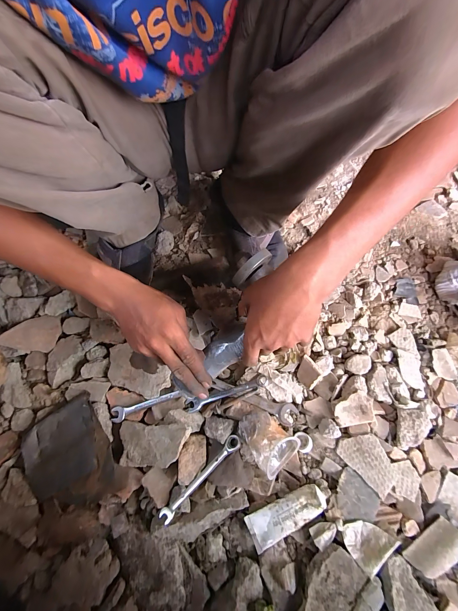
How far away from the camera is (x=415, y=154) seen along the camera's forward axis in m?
0.222

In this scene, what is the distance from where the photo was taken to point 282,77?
168 mm

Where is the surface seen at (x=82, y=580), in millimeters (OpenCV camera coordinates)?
(-191, 358, 336)

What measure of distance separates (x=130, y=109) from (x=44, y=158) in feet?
0.402

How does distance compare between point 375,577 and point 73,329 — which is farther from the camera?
point 73,329

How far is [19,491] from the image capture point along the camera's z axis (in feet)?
1.267

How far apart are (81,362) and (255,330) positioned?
0.359 metres

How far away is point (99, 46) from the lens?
6.85 inches

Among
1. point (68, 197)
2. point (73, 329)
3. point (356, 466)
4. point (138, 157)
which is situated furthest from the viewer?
point (73, 329)

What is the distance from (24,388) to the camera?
0.447m

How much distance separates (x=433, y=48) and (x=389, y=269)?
0.446m

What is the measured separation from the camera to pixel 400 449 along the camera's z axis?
40.8 cm

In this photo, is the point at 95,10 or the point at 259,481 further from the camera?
the point at 259,481

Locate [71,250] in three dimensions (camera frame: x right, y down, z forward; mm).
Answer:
(-196, -68, 321)

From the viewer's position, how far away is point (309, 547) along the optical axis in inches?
14.54

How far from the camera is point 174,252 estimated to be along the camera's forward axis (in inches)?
20.97

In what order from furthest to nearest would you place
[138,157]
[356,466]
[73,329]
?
1. [73,329]
2. [356,466]
3. [138,157]

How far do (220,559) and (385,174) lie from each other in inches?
20.67

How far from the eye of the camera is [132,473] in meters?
0.404

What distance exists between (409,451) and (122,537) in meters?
0.451

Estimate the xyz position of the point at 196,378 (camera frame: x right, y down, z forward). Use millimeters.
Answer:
(-42, 94, 333)

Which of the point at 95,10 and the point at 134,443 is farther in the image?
the point at 134,443

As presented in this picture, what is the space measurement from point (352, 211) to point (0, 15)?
0.871 ft
